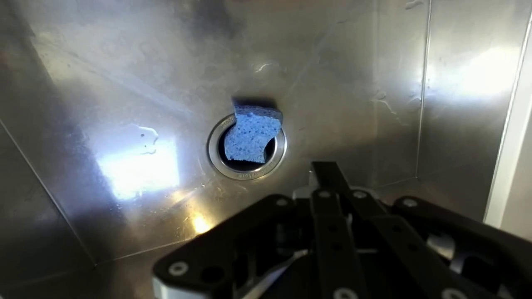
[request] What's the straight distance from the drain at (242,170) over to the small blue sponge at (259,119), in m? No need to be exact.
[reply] Roughly 0.10 m.
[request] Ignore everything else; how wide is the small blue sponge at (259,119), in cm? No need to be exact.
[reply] Approximately 7 cm.
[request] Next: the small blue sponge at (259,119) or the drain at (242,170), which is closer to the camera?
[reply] The small blue sponge is the nearer one.
